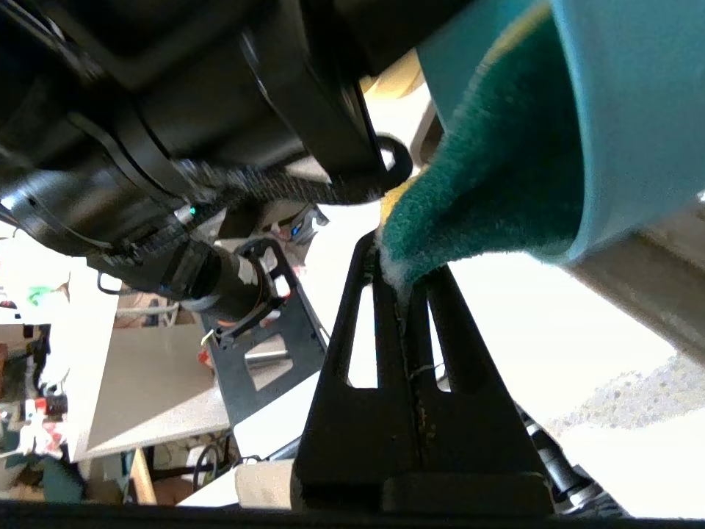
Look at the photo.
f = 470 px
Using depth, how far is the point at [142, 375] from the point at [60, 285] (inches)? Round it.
20 inches
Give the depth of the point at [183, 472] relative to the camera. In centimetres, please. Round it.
205 centimetres
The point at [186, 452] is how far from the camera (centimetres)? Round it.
217 centimetres
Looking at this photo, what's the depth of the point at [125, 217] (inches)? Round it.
8 inches
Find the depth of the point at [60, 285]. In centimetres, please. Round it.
158 centimetres
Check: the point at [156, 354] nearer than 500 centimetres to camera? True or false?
True
